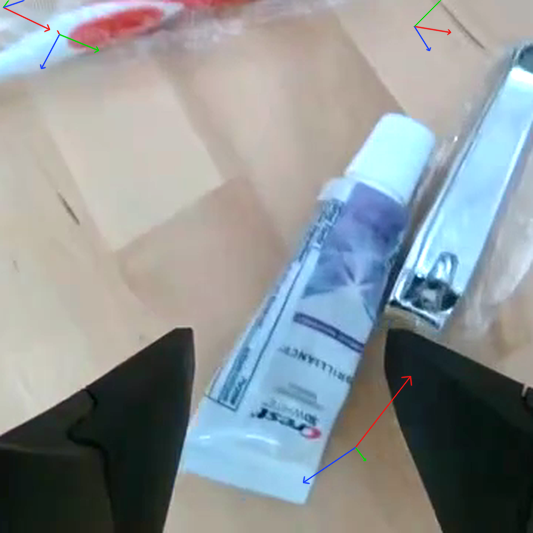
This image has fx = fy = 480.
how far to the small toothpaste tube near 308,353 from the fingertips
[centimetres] approximately 0.6cm
